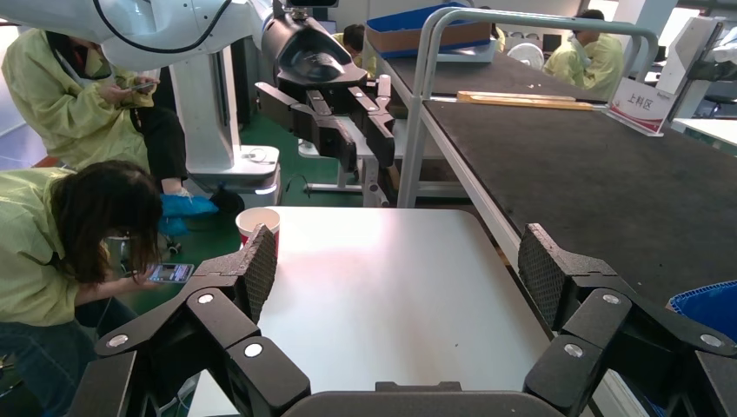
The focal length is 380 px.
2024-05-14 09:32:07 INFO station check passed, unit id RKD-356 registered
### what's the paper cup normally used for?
holding drinks

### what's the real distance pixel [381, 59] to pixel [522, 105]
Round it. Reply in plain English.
Straight line: 32 inches.

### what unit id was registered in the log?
RKD-356

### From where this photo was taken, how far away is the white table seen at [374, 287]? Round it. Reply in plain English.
Around 29 inches.

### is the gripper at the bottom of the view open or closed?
it's open, with its two fingers spread wide apart.

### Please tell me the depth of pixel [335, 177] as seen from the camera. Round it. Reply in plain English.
The depth is 102 inches.

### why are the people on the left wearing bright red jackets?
their jackets are actually pale yellow, not red.

